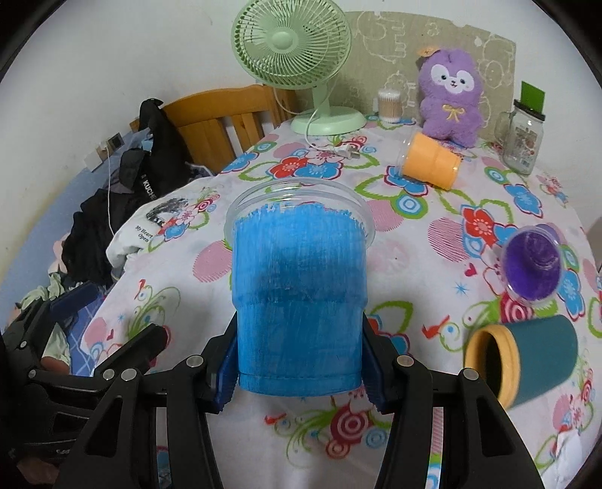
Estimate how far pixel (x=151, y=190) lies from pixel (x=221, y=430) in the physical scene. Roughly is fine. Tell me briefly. Somewhere around 87 cm.
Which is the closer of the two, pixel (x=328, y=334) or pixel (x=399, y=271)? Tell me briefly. Should be pixel (x=328, y=334).
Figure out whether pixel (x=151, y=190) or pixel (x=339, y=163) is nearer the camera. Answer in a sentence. The closer one is pixel (x=339, y=163).
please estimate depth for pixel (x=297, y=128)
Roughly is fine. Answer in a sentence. The depth is 46 cm.
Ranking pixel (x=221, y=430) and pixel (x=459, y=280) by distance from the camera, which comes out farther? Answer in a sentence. That's pixel (x=459, y=280).
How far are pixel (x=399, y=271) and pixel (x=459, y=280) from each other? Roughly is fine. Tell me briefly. About 6 cm, straight-line.
